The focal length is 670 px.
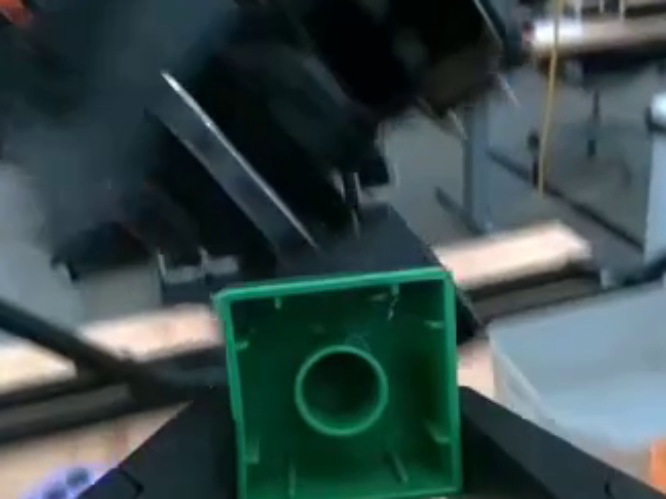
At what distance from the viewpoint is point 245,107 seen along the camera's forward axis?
179 millimetres

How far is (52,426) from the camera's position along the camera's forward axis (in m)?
0.594

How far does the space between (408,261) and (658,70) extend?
10.962 feet

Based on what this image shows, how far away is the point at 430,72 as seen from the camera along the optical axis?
0.619 ft

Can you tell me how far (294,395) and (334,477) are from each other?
1.3cm

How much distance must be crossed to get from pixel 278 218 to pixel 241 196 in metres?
0.012

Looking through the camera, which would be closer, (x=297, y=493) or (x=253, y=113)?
(x=297, y=493)

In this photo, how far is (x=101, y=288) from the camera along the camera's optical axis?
8.175 ft

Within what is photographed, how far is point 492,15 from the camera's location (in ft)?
0.588

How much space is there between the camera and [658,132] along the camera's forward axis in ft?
6.606

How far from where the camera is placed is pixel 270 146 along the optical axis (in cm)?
18.3

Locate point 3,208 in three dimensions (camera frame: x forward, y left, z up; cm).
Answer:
(331.6, 170.1, 21.4)

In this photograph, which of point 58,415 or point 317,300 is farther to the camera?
point 58,415

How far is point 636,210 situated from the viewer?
277.0 cm

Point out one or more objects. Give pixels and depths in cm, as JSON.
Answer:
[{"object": "green brick", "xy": [336, 415], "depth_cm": 9.8}]

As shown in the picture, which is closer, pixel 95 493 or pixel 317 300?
pixel 95 493

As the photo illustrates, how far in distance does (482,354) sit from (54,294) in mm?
2191

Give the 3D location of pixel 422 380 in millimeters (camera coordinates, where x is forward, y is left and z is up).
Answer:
(100, -13, -20)
